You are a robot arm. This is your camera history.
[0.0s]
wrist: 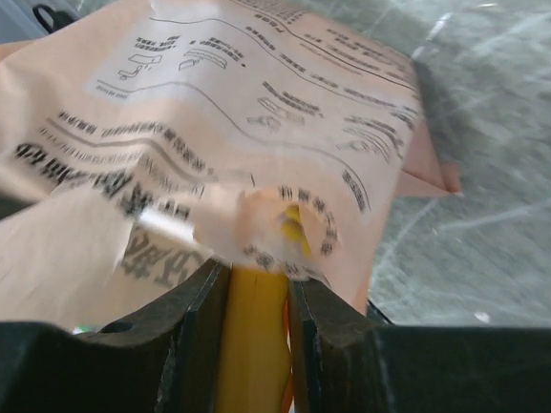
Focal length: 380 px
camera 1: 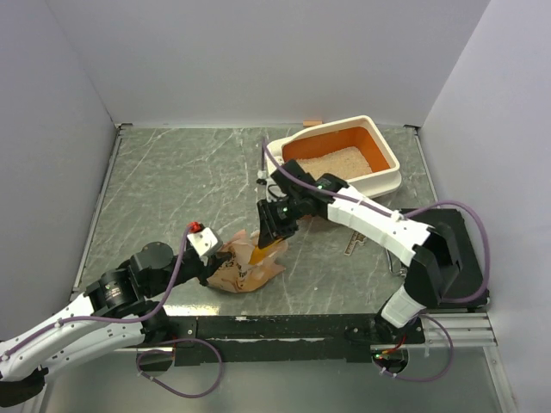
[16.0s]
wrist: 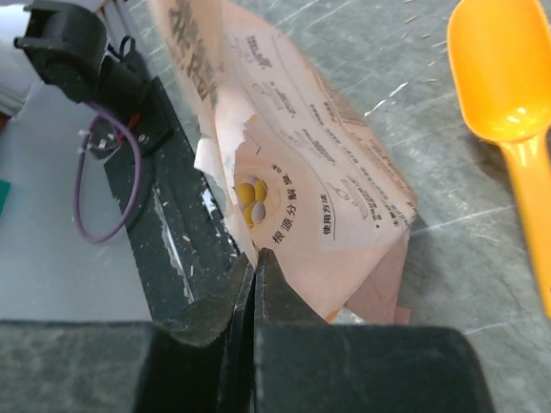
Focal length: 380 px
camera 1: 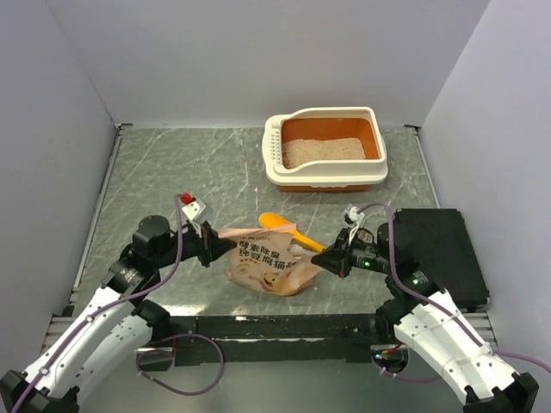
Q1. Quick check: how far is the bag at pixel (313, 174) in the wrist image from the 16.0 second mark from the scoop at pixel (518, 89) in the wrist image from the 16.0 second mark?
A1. 18 centimetres

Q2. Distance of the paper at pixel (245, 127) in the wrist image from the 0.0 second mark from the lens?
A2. 15 centimetres

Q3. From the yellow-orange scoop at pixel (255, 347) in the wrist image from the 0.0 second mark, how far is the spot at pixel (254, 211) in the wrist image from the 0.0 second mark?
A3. 4 centimetres

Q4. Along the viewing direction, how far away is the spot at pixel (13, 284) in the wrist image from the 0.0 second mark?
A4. 12 centimetres

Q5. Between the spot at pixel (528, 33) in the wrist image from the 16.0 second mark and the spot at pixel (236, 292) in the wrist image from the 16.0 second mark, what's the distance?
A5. 27 centimetres

